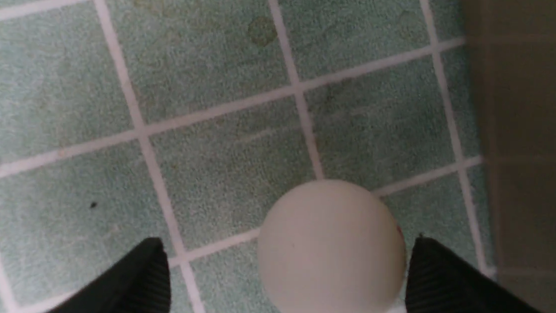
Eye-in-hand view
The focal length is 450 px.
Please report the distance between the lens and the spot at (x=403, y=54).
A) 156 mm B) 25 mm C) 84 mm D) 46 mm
A
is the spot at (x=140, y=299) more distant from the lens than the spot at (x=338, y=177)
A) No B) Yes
A
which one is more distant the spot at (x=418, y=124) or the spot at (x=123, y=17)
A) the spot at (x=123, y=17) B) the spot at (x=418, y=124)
B
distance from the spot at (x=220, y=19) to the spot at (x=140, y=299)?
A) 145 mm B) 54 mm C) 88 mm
C
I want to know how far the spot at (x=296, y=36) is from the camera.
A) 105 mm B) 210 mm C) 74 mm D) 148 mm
D
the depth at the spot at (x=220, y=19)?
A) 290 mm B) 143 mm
B
